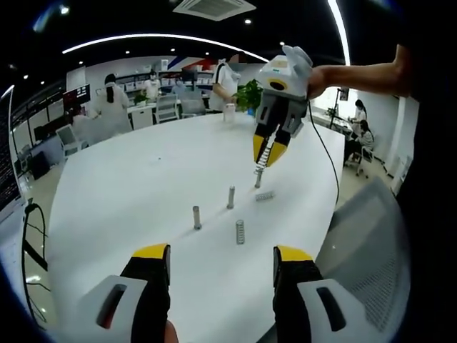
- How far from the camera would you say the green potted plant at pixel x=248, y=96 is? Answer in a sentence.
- Measured from the camera, the green potted plant at pixel x=248, y=96 is 0.771 m away.
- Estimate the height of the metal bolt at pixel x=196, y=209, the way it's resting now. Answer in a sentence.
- As it sits, the metal bolt at pixel x=196, y=209 is 0.058 m tall.
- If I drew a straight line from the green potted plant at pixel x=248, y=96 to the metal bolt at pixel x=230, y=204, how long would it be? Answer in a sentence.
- As the crow flies, the green potted plant at pixel x=248, y=96 to the metal bolt at pixel x=230, y=204 is 0.694 m.
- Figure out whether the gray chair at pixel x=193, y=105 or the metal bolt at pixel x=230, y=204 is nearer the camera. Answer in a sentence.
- Between the metal bolt at pixel x=230, y=204 and the gray chair at pixel x=193, y=105, the one that comes first in depth is the metal bolt.
